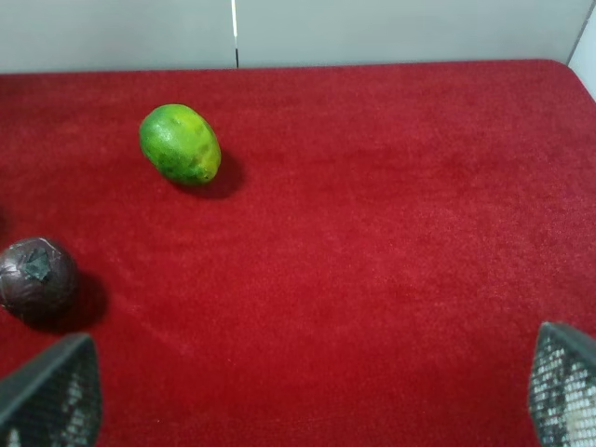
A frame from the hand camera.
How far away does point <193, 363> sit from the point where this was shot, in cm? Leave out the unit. 41.2
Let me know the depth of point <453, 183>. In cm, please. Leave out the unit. 54.4
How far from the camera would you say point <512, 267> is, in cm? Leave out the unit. 48.0
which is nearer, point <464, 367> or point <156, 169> point <464, 367>
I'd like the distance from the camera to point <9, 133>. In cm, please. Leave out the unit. 56.6
